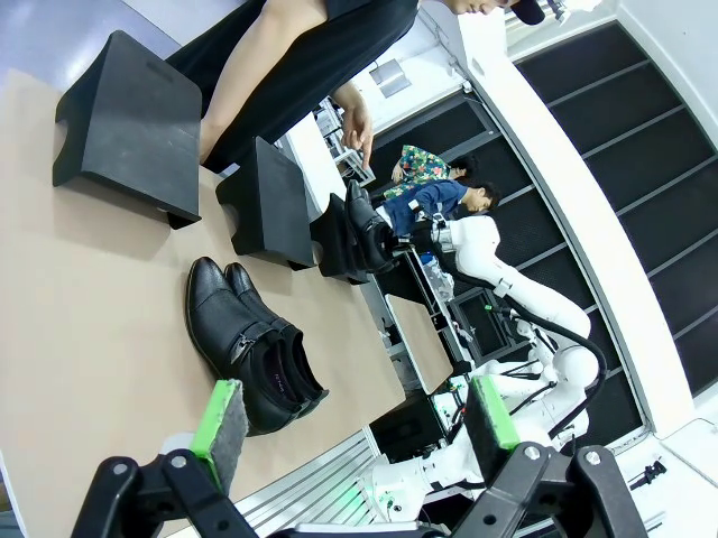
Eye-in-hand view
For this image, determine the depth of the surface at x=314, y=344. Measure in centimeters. 87.1 centimeters.
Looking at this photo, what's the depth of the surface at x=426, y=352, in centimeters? 250.4 centimeters.
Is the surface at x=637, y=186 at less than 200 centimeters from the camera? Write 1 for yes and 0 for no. 0
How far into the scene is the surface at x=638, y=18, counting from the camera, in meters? 3.815 meters.
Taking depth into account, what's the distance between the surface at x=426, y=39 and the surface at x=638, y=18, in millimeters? 3181 millimeters.
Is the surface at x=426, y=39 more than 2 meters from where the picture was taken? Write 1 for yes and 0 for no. 1
